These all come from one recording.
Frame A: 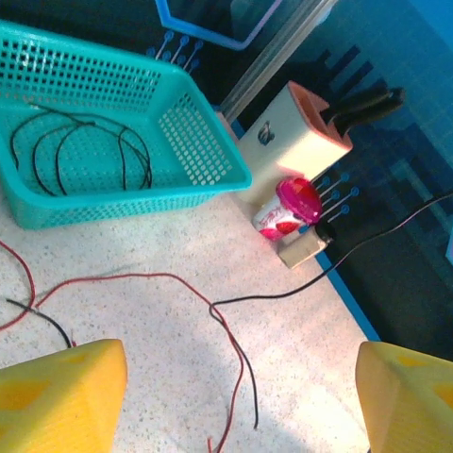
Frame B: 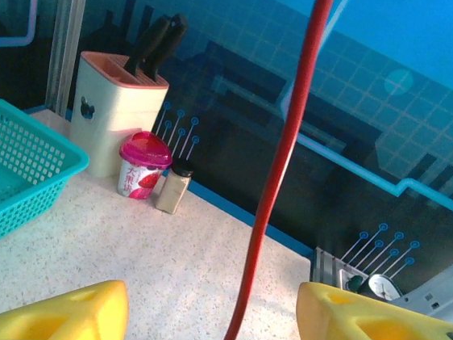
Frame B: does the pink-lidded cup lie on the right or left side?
Left
